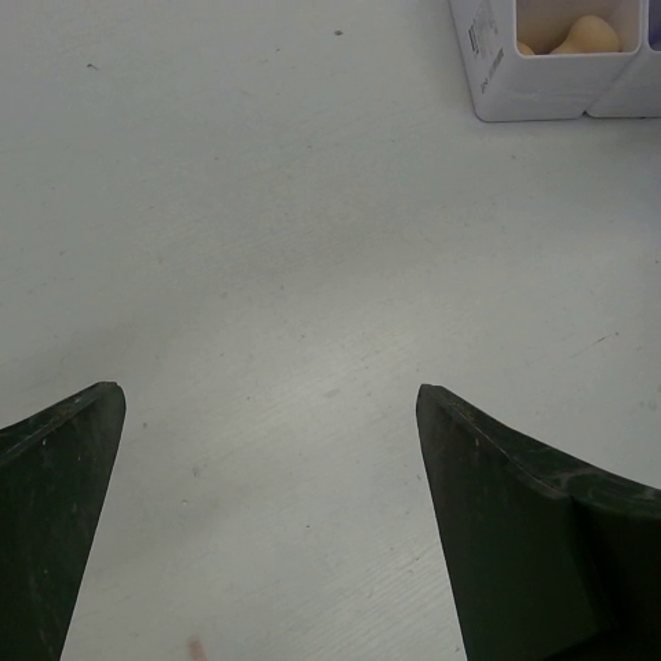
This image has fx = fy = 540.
> I'm aiming for the sponge at (x=580, y=33): left or right from here?
right
> Is the sponge at (x=580, y=33) beyond where the jaws end up after a 50 centimeters advance along their pointing direction? (yes/no)
no
